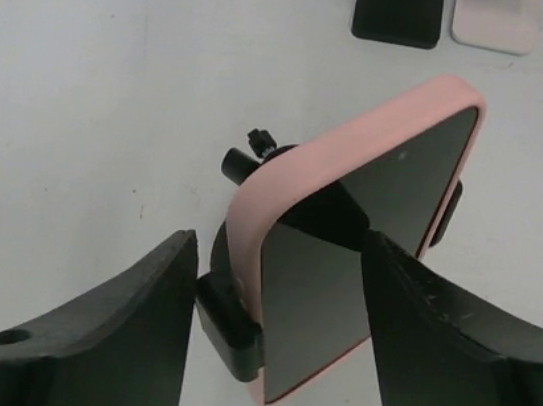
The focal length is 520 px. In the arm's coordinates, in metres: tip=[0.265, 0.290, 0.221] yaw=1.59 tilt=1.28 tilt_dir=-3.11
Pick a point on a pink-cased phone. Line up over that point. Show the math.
Pink-cased phone: at (317, 163)
Going straight down, the gripper lands at: (278, 244)
Error right in the image ≈ 0.011 m
Error up in the image ≈ 0.011 m
Image right, in the arm's axes = (cos(yaw), sin(yaw)) = (cos(1.59), sin(1.59)) = (-0.019, 1.000)
Image up, in the arm's axes = (-sin(yaw), cos(yaw)) = (-1.000, -0.019)
Move = error right · image right + error up · image up = 0.011 · (-0.019, 1.000) + 0.011 · (-1.000, -0.019) = (-0.011, 0.011) m
New position = tip + move = (0.265, 0.290) + (-0.011, 0.011) = (0.254, 0.301) m
Length of the move = √((-0.011)² + 0.011²) = 0.016 m
Lined up before moving (within 0.02 m)? 0.016 < 0.02, so yes
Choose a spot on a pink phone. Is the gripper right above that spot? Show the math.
Pink phone: at (396, 159)
Going straight down, the gripper lands at: (278, 244)
Error right in the image ≈ 0.032 m
Error up in the image ≈ 0.016 m
Image right, in the arm's axes = (cos(yaw), sin(yaw)) = (cos(1.59), sin(1.59)) = (-0.019, 1.000)
Image up, in the arm's axes = (-sin(yaw), cos(yaw)) = (-1.000, -0.019)
Move = error right · image right + error up · image up = 0.032 · (-0.019, 1.000) + 0.016 · (-1.000, -0.019) = (-0.017, 0.032) m
New position = tip + move = (0.265, 0.290) + (-0.017, 0.032) = (0.248, 0.322) m
Length of the move = √((-0.017)² + 0.032²) = 0.036 m
Lined up (within 0.02 m)? 0.036 ≥ 0.02, so no
